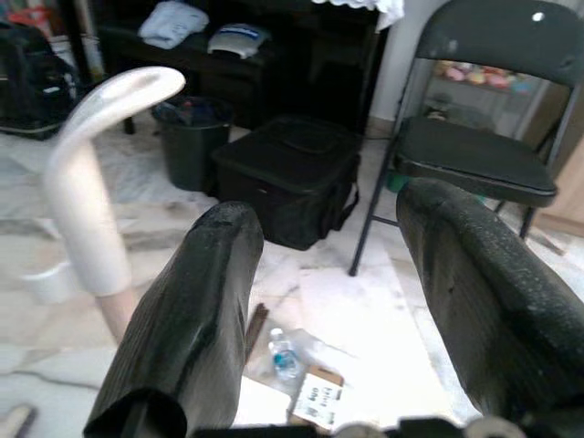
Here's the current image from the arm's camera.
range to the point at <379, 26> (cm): 109
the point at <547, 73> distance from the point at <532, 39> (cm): 9
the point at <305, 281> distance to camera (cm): 103
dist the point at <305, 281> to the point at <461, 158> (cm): 52
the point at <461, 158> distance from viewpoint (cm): 90
